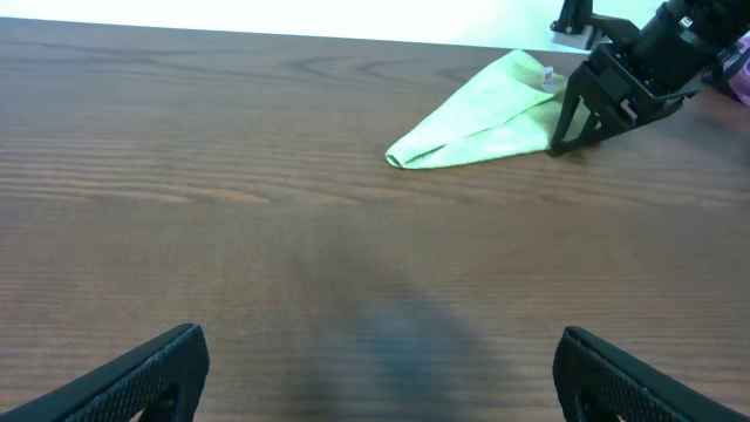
### Within 50 mm, is the end effector aimed at the cloth at (x=493, y=122)? Write 1 for yes and 0 for no.
0

### Estimate how much forward motion is left before the fingertips draw even with the cloth at (x=493, y=122).
341 mm

